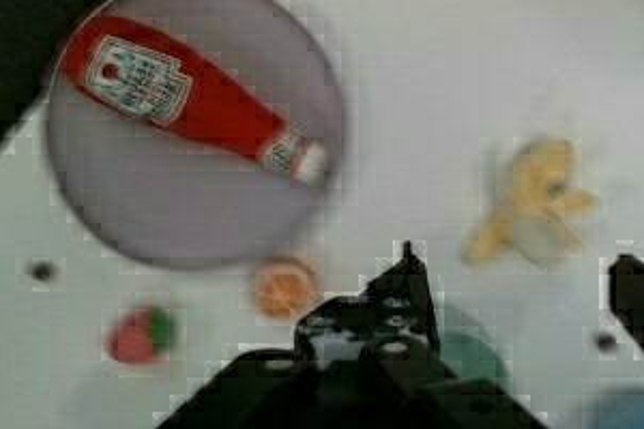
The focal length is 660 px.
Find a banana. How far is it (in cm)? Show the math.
Position in the image: (537, 198)
Edge pixels: (491, 190), (573, 227)
Span in the image = sqrt((573 - 491)**2 + (227 - 190)**2) = 90 px
Physical span ~ 7.9 cm
Distance = focal length * physical span / span in the image = 660 * 7.9 / 90 = 57.9 cm
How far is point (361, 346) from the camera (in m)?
0.11
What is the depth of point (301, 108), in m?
0.57
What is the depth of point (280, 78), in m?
0.57
